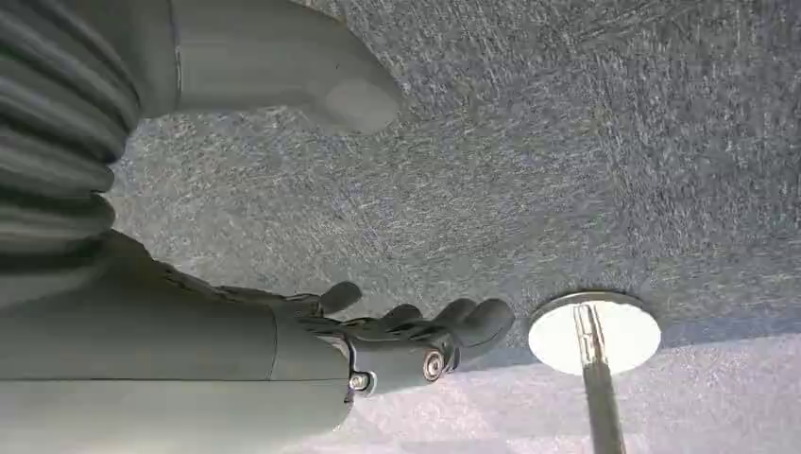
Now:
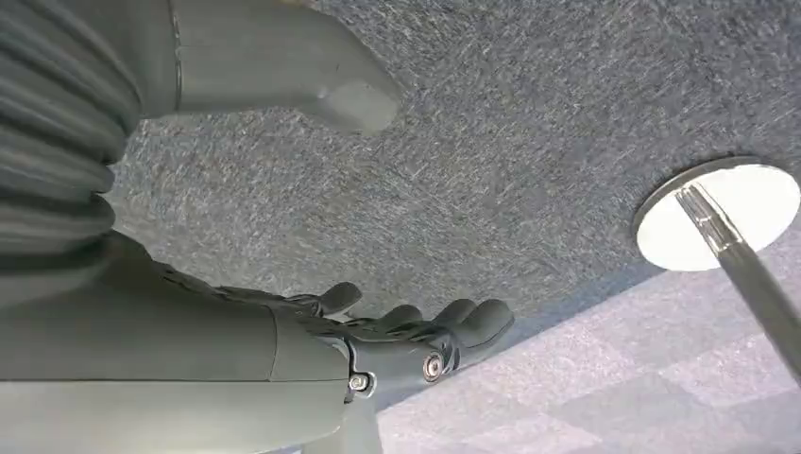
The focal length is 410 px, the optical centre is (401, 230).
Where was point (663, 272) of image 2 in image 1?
[539, 363]
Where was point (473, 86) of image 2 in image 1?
[445, 155]
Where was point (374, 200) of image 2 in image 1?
[318, 212]
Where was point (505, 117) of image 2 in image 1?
[462, 191]
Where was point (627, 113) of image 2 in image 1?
[560, 229]
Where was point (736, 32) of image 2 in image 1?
[660, 204]
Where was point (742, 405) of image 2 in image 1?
out of view
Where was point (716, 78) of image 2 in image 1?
[634, 231]
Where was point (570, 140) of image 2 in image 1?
[507, 231]
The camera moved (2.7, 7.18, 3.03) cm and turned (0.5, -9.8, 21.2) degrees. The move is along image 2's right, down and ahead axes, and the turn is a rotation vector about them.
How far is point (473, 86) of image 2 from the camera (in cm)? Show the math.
Match in image 1: (445, 155)
Lens distortion: small
With the camera's turn undone = (445, 155) rotated by (-0.5, 9.8, -21.2) degrees = (485, 132)
Parallax in y = 132 - 86 = 46 px
Pixels from centre = 132 - 230 = -98 px
Depth = (focal length × move down - pixels from centre × move ahead) / parallax = (410 × 7.18 - (-98) × 3.03) / 46 = (2943.8 - (-296.94)) / 46 = 3240.74 / 46 = 70.5 cm
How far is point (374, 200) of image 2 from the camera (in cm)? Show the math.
Match in image 1: (318, 212)
Lens distortion: small
With the camera's turn undone = (318, 212) rotated by (-0.5, 9.8, -21.2) degrees = (387, 234)
Parallax in y = 234 - 200 = 34 px
Pixels from centre = 234 - 230 = 4 px
Depth = (focal length × move down - pixels from centre × move ahead) / parallax = (410 × 7.18 - 4 × 3.03) / 34 = (2943.8 - 12.12) / 34 = 2931.68 / 34 = 86.2 cm
